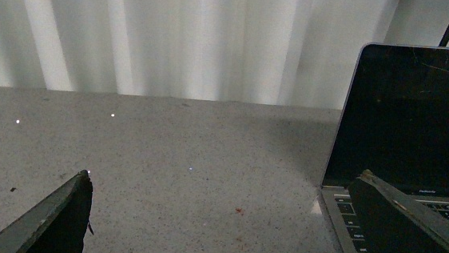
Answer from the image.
How far forward, along the gripper's axis, is the laptop at column 393, row 132 from the tips of the jaws in centimeters?
Answer:
24.5 centimetres.
Tell me the sideways offset of the laptop at column 393, row 132 relative to the end effector. [centimeters]
Answer:
23.5 centimetres to the right.
